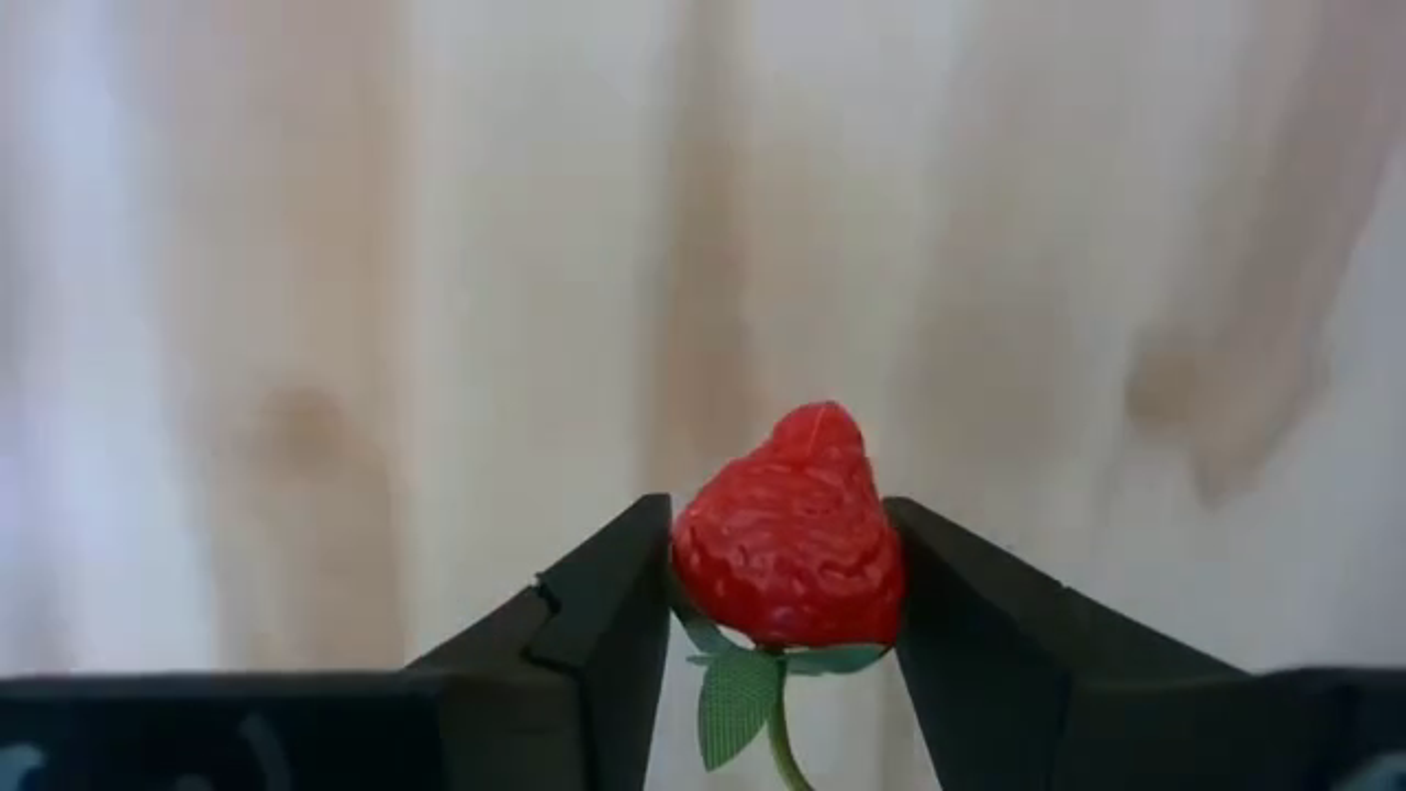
* **the red strawberry located at (787,559) physical width:** 27 millimetres
